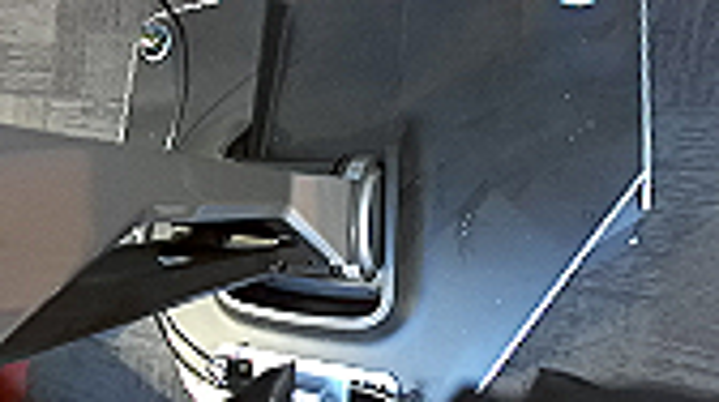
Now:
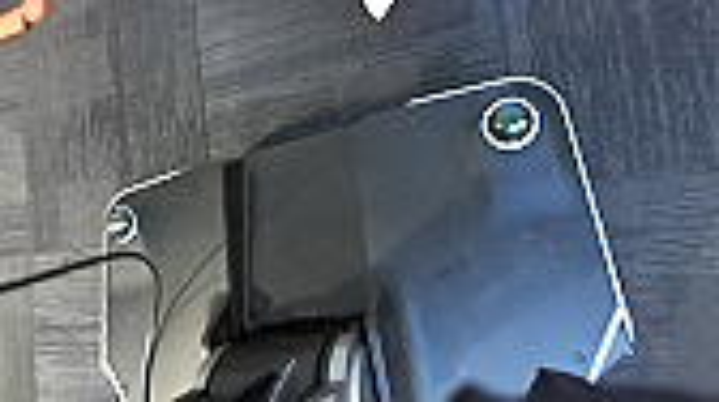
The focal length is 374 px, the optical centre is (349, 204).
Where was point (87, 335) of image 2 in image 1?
hidden
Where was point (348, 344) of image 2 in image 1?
[366, 160]
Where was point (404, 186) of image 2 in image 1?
[452, 33]
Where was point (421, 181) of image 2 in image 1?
[470, 31]
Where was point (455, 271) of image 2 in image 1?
[485, 121]
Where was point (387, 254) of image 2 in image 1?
[419, 98]
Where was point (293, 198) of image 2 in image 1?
[331, 45]
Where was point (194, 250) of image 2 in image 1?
[223, 77]
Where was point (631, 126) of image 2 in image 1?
[689, 56]
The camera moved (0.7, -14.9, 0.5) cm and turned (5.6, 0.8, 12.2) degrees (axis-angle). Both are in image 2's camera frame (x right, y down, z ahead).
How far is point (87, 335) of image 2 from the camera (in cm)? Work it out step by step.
Match in image 1: hidden, so can't triangulate
Estimated depth ≈ 94.2 cm
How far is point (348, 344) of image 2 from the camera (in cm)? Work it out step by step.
Match in image 1: (366, 160)
Lens distortion: small
Without the rotation = (366, 160) rotated by (-5.6, -0.8, -12.2) degrees = (355, 194)
Shift in y = 194 − 344 = -150 px
Pixels from centre = 194 − 204 = -10 px
Depth = (focal length × move down − pixels from centre × move ahead) ÷ shift = (374 × (-14.9) − (-10) × 0.5) ÷ (-150) = (-5572.6 − (-5)) ÷ (-150) = -5567.6 ÷ (-150) = 37.1 cm
